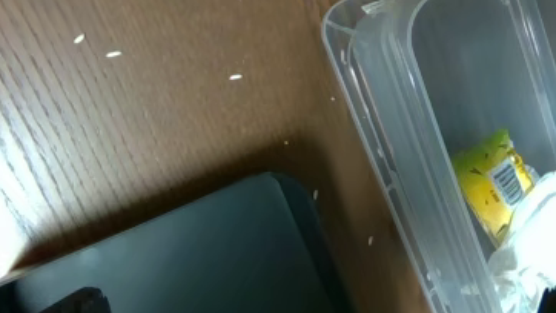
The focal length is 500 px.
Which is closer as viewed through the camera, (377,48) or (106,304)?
(106,304)

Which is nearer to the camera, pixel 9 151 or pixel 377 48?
pixel 377 48

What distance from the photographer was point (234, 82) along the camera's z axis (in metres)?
0.29

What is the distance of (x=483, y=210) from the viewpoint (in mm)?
305

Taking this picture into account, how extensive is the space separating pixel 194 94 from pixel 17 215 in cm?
11.6

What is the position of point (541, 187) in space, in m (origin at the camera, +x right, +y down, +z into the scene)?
(0.167, 0.020, 0.302)

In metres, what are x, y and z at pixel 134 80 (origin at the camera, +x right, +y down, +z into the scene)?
(-0.079, -0.042, 0.283)

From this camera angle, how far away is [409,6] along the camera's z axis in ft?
0.65

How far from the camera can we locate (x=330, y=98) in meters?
0.30

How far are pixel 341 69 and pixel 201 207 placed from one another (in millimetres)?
118

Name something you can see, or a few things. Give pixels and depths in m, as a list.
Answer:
- yellow-green wrapper (490, 178): 0.300 m
- white napkin (550, 235): 0.299 m

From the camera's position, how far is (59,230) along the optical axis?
291mm

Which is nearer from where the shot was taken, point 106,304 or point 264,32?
point 106,304

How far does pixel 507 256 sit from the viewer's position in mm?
300

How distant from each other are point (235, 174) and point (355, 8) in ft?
0.41

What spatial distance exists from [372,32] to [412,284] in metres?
0.18

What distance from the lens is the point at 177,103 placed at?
0.29m

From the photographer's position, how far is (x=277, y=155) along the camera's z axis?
0.31m
